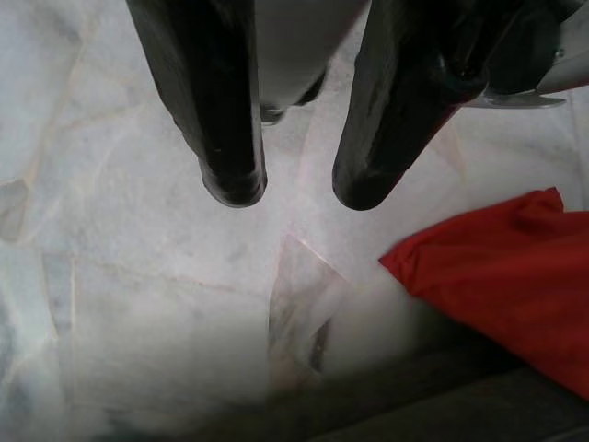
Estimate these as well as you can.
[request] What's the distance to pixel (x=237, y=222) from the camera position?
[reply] About 62.1 centimeters.
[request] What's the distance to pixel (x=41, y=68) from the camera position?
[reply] About 55.5 centimeters.
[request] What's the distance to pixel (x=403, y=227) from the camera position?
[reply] About 67.9 centimeters.
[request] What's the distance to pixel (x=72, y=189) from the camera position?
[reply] About 57.1 centimeters.
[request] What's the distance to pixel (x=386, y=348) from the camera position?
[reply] About 70.1 centimeters.
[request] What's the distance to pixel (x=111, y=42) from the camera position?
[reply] About 56.9 centimeters.
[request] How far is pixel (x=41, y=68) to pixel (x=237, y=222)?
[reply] About 38.3 centimeters apart.
